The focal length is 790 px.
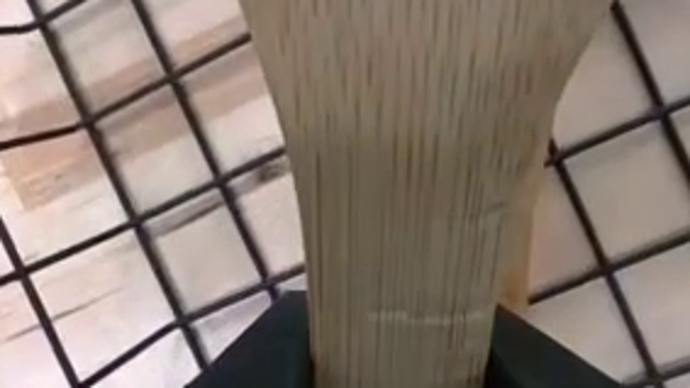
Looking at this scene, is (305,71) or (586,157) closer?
(305,71)

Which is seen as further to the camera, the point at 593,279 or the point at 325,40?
the point at 593,279

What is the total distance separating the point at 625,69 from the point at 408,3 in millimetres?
130

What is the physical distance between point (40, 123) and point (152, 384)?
0.07 m

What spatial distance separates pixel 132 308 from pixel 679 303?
136mm

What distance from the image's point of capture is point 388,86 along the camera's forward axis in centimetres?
6.9

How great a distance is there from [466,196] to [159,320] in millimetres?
150

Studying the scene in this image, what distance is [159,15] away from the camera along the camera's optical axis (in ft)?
0.65

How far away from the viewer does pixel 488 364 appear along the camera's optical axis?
87 millimetres

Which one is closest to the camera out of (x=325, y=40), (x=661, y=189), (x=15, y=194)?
(x=325, y=40)

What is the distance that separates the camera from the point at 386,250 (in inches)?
3.01

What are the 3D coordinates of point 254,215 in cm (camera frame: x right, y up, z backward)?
(-2.3, -0.6, -20.0)

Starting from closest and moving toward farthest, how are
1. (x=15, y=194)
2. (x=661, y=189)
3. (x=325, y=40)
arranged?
(x=325, y=40)
(x=661, y=189)
(x=15, y=194)

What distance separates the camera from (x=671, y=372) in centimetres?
18.7

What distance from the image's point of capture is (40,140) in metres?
0.20

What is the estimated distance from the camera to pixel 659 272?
18.5cm

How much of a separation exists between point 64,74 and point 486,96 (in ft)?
0.52

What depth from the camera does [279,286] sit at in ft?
0.66

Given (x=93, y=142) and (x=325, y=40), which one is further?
(x=93, y=142)

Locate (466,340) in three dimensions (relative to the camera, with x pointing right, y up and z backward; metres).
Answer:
(0.012, -0.015, -0.082)

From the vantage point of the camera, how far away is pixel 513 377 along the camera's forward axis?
8.2cm

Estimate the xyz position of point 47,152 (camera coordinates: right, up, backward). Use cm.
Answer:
(-7.9, 1.1, -20.6)
